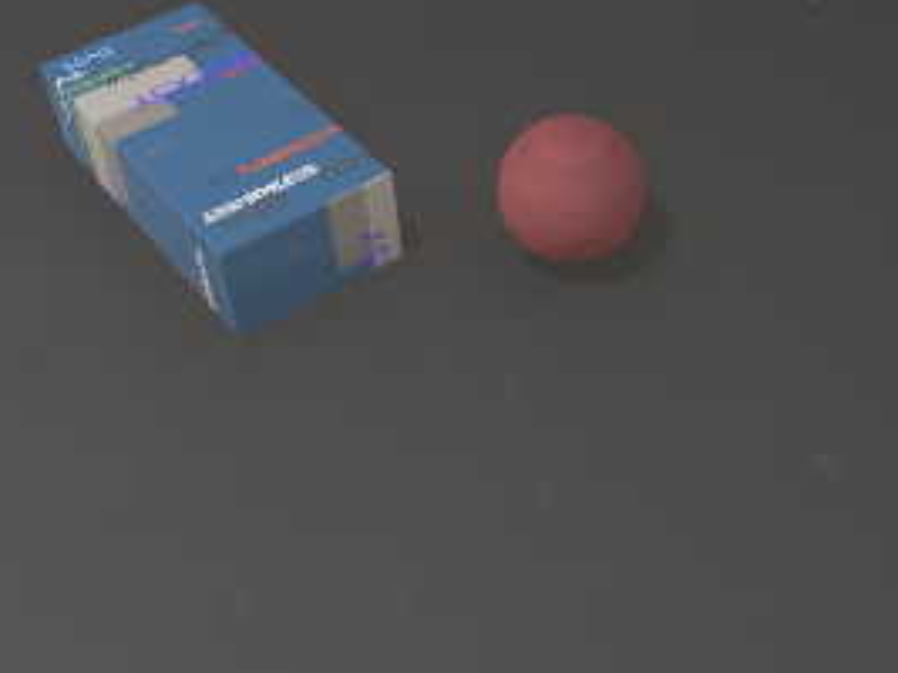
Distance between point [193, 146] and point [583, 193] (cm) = 15.6
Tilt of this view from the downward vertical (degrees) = 45
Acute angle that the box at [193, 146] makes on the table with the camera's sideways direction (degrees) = 55
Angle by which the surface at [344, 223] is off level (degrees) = 90
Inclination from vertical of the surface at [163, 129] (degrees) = 90
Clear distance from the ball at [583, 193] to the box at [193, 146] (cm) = 4.0
